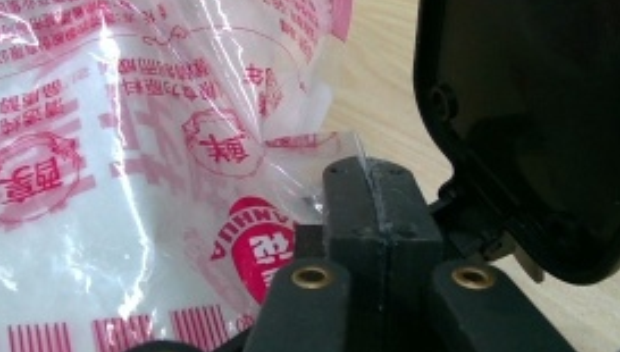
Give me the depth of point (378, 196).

about 3.7in

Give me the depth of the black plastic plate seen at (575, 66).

about 3.4in

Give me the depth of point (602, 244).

about 3.7in

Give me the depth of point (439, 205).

about 5.5in

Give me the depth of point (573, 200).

about 3.9in

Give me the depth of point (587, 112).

about 3.4in

